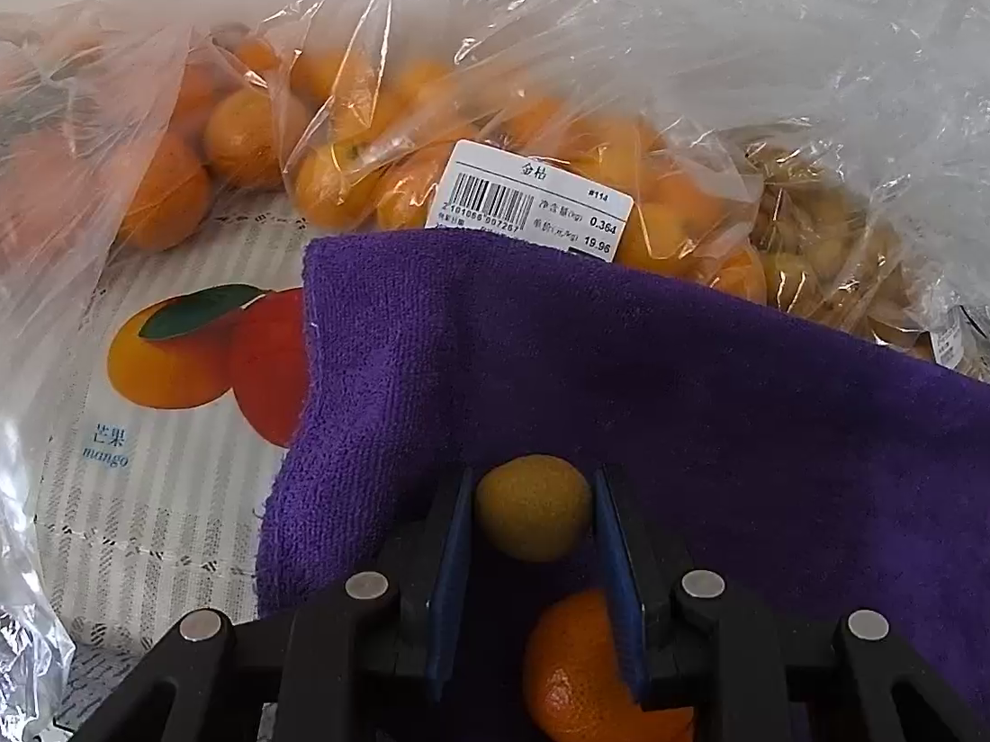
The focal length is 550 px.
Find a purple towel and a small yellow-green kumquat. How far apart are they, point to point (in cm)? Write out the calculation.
Purple towel: at (722, 399), depth: about 15.1 cm
Small yellow-green kumquat: at (535, 516), depth: about 10.9 cm
Gap in the image plane: about 5.7 cm
Depth gap = 15.1 - 10.9 = 4.2 cm
Total distance = sqrt(gap in the image plane^2 + depth gap^2) = sqrt(5.7^2 + 4.2^2) = 7.1 cm
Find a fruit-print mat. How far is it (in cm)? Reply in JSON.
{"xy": [182, 363], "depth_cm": 14.1}
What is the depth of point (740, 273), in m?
0.170
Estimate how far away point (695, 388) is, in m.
0.149
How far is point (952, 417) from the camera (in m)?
0.159
